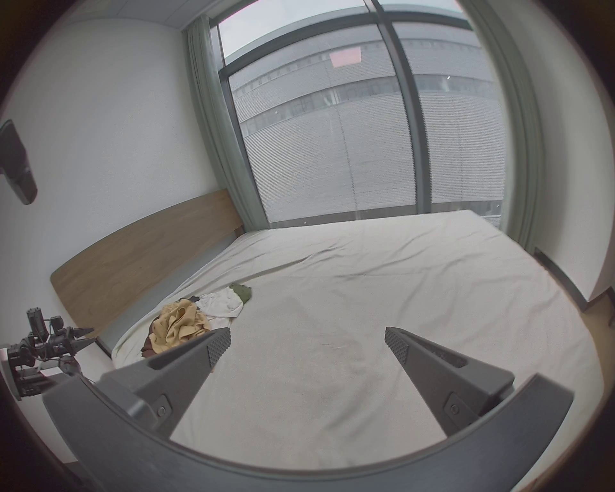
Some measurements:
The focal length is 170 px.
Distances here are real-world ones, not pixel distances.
[INFO] Euclidean the spot at (306, 143)–the spot at (347, 230): 78.4 cm
[INFO] 3D dist the spot at (273, 106) to the spot at (328, 201): 96.0 cm
[INFO] shallower of the spot at (272, 281) and the spot at (311, 374): the spot at (311, 374)
[INFO] the spot at (334, 187) distance to camera: 130.8 cm
[INFO] 3D dist the spot at (272, 281) to the spot at (334, 187): 93.6 cm
[INFO] the spot at (273, 106) z-depth: 112.7 cm
[INFO] the spot at (328, 201) z-depth: 137.4 cm
